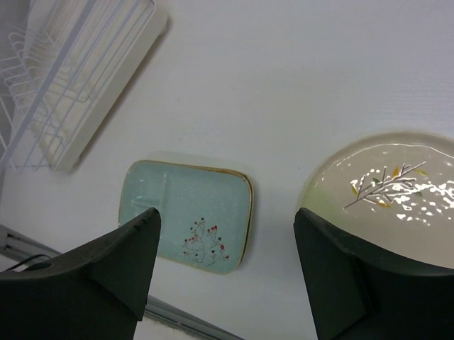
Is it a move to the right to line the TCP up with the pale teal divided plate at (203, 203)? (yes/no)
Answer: No.
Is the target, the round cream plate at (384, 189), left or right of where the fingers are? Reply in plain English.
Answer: For the round cream plate at (384, 189), it's right.
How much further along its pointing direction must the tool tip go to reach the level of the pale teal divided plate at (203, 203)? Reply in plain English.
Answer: About 145mm along the axis.
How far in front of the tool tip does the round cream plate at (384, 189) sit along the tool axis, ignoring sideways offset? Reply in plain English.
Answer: Looks like 104mm.
